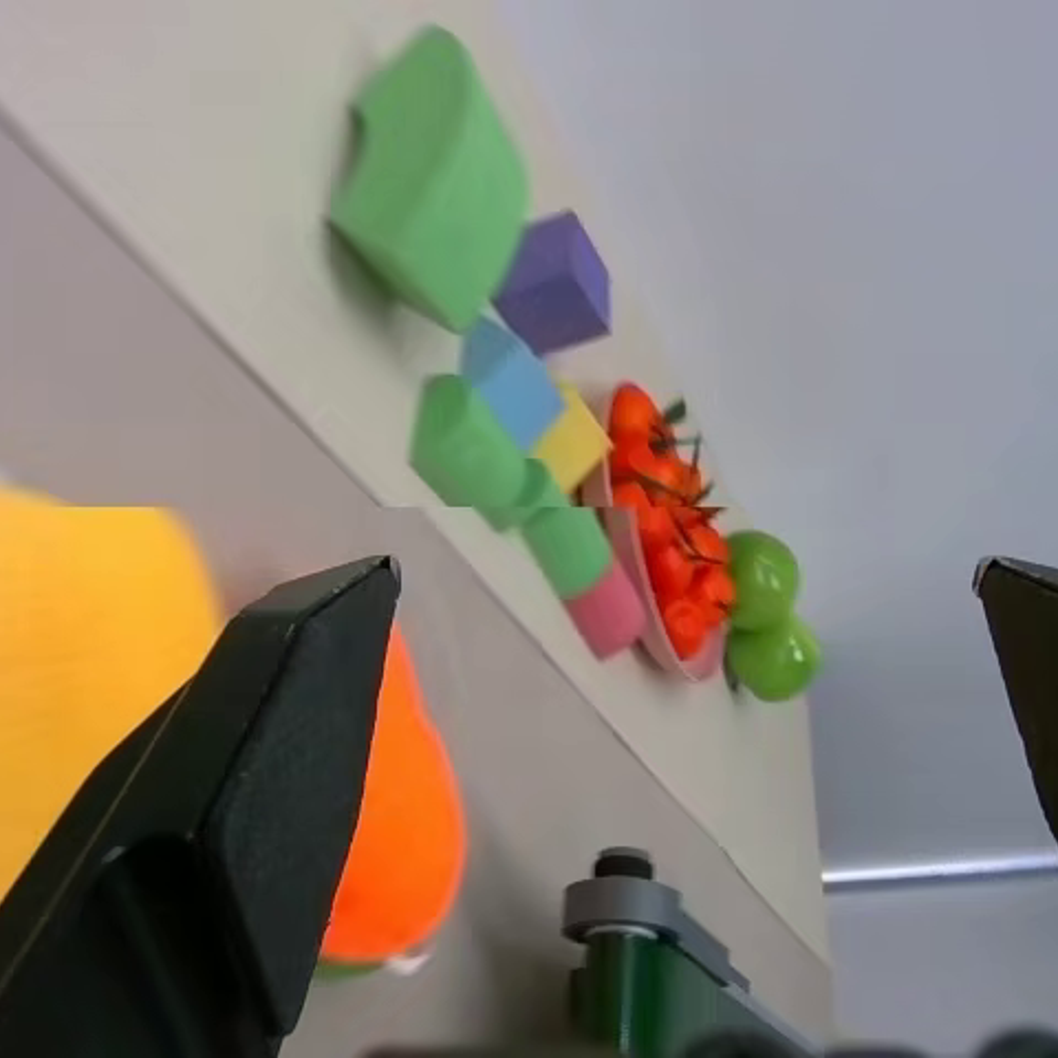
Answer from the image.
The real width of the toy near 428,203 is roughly eight centimetres.
